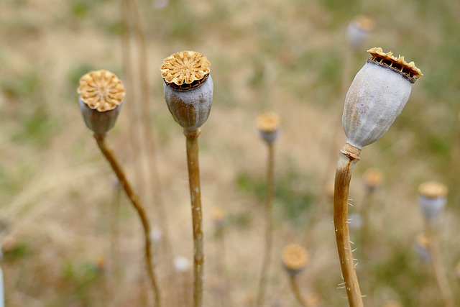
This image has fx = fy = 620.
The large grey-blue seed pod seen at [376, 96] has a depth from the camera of 165mm.
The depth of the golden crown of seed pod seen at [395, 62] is 167mm.
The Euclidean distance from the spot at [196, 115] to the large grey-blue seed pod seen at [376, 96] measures 50mm.
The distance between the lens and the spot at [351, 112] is 168mm.
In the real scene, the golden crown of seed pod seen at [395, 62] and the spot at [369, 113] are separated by 16mm, point to point.
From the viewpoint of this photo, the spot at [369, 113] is 166mm away.
